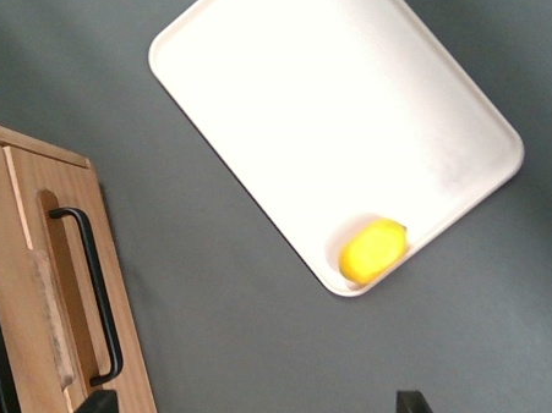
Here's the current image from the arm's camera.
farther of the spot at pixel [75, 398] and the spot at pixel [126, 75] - The spot at pixel [126, 75].
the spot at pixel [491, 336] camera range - 512 mm.
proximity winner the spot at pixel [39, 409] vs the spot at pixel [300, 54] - The spot at pixel [39, 409].
